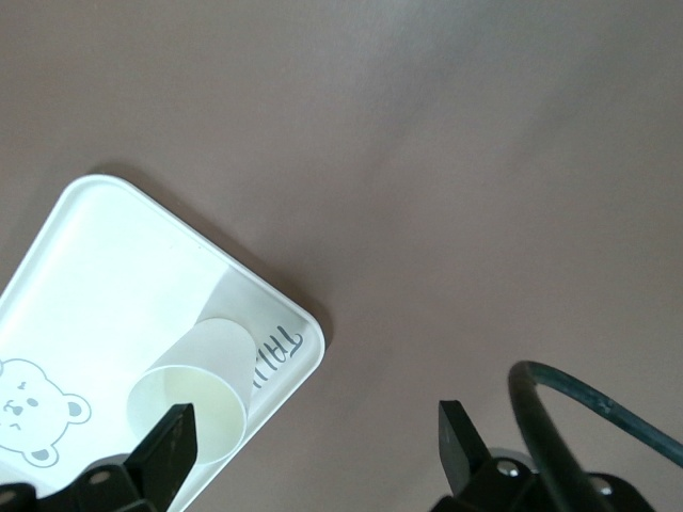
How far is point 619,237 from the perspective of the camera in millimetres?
302

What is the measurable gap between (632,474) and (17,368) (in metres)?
0.543

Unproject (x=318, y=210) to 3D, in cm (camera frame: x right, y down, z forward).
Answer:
(-1.8, -3.4, 29.7)

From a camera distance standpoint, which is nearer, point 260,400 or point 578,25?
point 578,25

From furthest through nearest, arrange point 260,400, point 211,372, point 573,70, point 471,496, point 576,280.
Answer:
point 260,400 > point 576,280 > point 573,70 > point 211,372 > point 471,496

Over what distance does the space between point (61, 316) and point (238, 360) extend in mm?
160

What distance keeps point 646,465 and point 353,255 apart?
0.330 m

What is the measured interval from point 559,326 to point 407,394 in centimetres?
13.4

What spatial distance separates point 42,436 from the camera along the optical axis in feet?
1.189

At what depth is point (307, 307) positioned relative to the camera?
1.055ft

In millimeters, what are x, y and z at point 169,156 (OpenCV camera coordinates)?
(-122, -71, 286)

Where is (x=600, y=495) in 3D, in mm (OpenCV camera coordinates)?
(55, 51, 88)

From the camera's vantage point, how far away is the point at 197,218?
0.983 feet

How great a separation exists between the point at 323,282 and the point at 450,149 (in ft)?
0.433

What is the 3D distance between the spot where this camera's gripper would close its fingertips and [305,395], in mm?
193

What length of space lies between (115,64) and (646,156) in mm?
364

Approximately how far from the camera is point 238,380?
0.260 m

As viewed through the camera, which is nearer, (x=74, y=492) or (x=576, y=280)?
(x=74, y=492)

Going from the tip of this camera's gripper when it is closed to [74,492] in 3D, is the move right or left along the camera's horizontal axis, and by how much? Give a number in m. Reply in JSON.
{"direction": "left", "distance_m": 0.054}

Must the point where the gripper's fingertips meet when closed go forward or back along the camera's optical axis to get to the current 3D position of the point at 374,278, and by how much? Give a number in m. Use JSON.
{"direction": "forward", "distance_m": 0.150}

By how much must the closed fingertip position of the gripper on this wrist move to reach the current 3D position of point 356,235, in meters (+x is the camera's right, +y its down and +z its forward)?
(0.020, -0.076, 0.139)

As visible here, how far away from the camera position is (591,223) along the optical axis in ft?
0.980

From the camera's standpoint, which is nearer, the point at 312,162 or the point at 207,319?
the point at 312,162

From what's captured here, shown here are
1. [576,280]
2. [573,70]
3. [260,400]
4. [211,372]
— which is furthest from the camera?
[260,400]

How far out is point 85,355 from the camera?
13.16 inches

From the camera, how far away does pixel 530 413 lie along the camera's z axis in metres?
0.108

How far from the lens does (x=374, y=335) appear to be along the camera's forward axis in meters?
0.328
